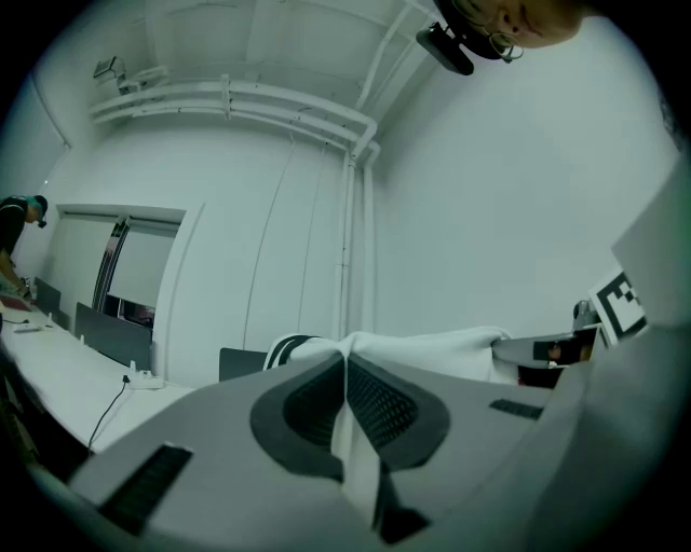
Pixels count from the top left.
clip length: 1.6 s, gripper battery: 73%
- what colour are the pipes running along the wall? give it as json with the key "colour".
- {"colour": "white"}
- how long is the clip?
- 1.6 s
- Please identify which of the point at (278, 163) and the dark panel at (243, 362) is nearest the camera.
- the dark panel at (243, 362)
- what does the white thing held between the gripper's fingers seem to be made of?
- it looks like it's made of soft fabric.
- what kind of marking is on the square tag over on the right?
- it has a blocky black and white pattern, like a fiducial marker.
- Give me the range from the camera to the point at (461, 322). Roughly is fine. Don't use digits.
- seventy-one centimetres
